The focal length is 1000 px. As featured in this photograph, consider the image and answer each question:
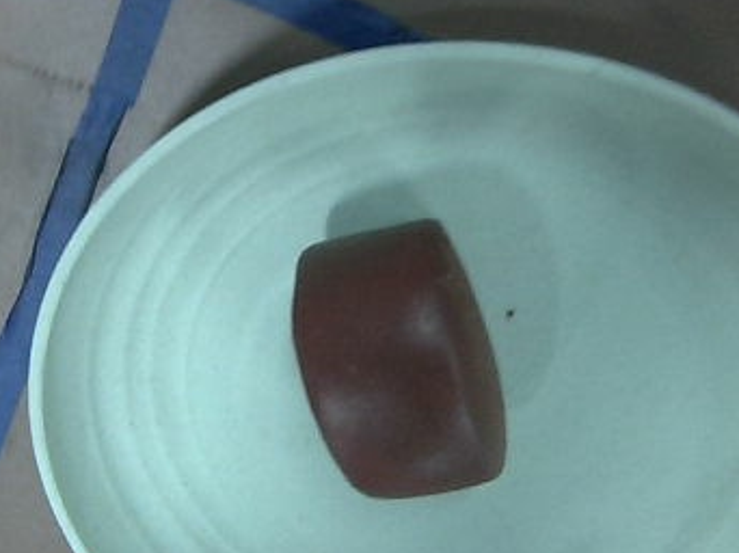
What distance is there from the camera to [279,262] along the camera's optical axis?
23.0 cm

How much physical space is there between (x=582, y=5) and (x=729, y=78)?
34 mm

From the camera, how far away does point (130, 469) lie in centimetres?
25.4

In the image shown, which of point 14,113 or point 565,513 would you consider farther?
point 565,513

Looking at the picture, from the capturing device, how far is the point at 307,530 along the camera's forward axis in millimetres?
269

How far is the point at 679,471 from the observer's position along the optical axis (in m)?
0.248

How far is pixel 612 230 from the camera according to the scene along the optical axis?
218 mm

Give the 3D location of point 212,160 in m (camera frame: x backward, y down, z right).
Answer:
(-0.208, -0.024, -0.033)

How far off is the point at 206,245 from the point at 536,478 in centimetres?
10.2

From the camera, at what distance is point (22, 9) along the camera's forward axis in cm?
21.1

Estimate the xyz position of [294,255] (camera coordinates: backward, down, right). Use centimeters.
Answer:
(-22.9, -0.5, -1.7)

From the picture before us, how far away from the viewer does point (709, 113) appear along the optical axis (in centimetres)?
18.3

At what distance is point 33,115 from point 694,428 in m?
0.170

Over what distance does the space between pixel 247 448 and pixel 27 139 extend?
94 millimetres

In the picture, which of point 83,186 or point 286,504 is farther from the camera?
point 286,504

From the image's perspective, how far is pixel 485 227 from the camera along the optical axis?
222mm

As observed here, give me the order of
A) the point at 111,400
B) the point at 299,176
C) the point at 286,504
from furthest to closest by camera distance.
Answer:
1. the point at 286,504
2. the point at 111,400
3. the point at 299,176

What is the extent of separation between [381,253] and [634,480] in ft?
0.328

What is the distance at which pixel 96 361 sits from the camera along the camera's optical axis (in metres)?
0.236

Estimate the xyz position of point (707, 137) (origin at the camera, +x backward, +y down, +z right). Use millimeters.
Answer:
(-189, -26, 64)

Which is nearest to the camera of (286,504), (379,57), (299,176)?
(379,57)

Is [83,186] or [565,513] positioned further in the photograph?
[565,513]

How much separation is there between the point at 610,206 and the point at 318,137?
0.064m
